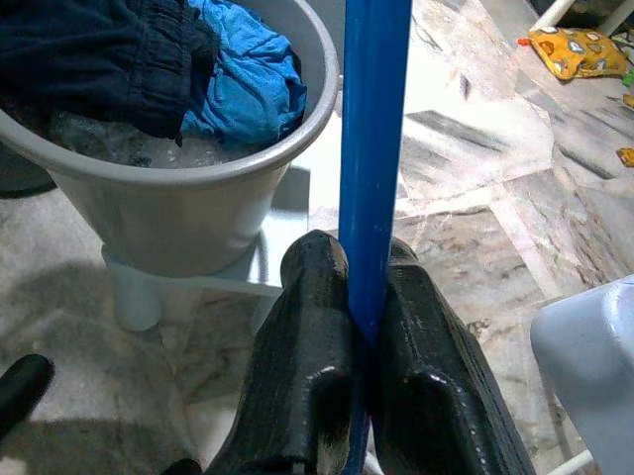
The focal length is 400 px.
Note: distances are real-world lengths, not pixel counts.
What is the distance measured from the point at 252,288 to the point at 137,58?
35.5cm

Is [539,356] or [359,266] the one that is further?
[539,356]

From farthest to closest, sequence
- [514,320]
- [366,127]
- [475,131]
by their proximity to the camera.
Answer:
1. [475,131]
2. [514,320]
3. [366,127]

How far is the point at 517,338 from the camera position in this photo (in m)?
0.962

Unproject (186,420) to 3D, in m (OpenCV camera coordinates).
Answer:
(-0.229, 0.336, 0.722)

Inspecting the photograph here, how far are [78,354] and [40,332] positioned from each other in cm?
8.1

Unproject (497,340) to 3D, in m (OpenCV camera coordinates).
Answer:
(0.432, 0.256, 0.947)

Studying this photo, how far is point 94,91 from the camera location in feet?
0.976

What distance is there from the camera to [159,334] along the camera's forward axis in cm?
77.7

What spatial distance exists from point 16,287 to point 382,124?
0.903 metres

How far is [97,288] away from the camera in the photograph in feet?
2.585

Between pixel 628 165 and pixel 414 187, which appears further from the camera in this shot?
pixel 628 165

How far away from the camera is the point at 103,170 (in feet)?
0.876

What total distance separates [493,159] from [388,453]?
1.318m

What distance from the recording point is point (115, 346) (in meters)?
0.748

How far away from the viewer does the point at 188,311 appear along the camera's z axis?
81.1 centimetres

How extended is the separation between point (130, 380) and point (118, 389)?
23 mm

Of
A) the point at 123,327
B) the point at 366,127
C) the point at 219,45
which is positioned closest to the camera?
the point at 366,127

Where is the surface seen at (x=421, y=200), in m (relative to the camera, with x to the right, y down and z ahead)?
(0.289, -0.087, 1.092)

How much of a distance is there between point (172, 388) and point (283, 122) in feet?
1.831

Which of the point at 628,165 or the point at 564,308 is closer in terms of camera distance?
the point at 564,308

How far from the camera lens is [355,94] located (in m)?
0.062

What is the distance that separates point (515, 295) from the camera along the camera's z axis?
3.345 ft
